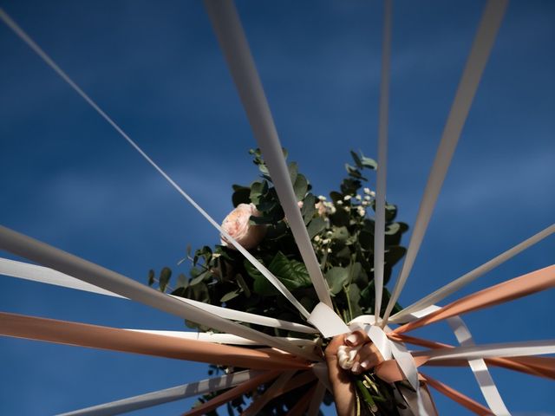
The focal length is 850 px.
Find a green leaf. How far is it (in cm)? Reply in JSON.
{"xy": [290, 272], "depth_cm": 125.8}
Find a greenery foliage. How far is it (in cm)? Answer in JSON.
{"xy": [284, 258], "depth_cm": 125.9}
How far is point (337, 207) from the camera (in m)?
1.483
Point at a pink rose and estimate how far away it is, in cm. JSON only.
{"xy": [243, 226], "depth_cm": 133.3}
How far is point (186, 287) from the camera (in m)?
1.353
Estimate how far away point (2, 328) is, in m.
0.941
